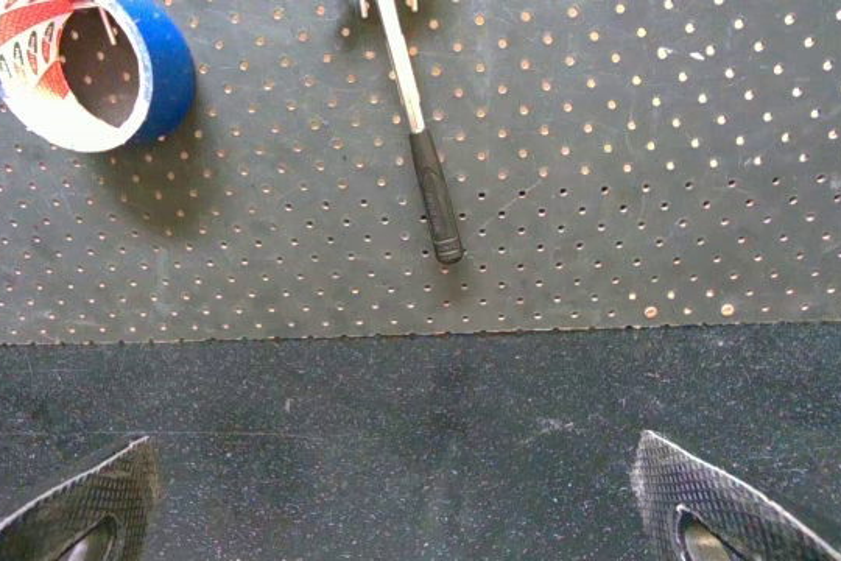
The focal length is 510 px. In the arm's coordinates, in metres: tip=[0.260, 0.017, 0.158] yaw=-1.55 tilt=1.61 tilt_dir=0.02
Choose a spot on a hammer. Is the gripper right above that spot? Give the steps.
Hammer: at (418, 142)
Spot straight below the gripper: below the picture
Error right in the picture: about -0.003 m
Error up in the picture: about 0.217 m
Picture right, in the arm's axes = (cos(yaw), sin(yaw)) = (cos(-1.55), sin(-1.55)) = (0.021, -1.000)
Picture up, in the arm's axes = (-sin(yaw), cos(yaw)) = (1.000, 0.021)
Move = error right * picture right + error up * picture up = -0.003 * (0.021, -1.000) + 0.217 * (1.000, 0.021) = (0.217, 0.008) m
Target = tip + move = (0.260, 0.017) + (0.217, 0.008) = (0.477, 0.025) m
Length of the move = sqrt(0.217^2 + 0.008^2) = 0.217 m
Lined up (within 0.02 m)? 0.217 >= 0.02, so no
